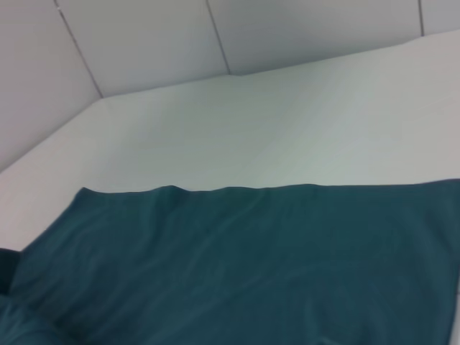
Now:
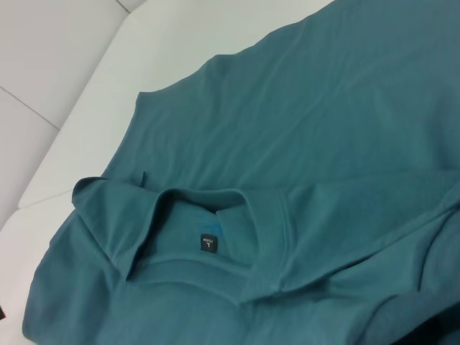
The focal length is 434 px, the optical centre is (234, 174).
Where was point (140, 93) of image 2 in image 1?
[83, 188]
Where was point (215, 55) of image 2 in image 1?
[171, 185]
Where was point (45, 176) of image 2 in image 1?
out of view
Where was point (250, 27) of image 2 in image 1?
[212, 171]
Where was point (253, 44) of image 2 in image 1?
[210, 190]
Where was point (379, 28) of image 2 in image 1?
[327, 232]
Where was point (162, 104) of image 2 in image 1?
[101, 210]
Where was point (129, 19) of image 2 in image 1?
[99, 103]
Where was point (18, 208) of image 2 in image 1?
out of view
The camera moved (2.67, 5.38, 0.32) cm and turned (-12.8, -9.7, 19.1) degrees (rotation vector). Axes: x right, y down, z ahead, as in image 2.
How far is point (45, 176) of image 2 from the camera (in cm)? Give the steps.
Same point in image 1: out of view, so can't triangulate
Depth: about 80.6 cm
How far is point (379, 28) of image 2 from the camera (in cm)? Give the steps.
Same point in image 1: (327, 232)
Lens distortion: small
With the camera's turn undone = (327, 232) rotated by (12.8, 9.7, -19.1) degrees = (405, 88)
Disparity in y = 88 - 28 = 60 px
Pixels from centre = 88 - 174 = -86 px
Depth = (focal length * move down - pixels from centre * move ahead) / disparity = (434 * 5.38 - (-86) * 0.32) / 60 = (2334.92 - (-27.52)) / 60 = 2362.44 / 60 = 39.4 cm
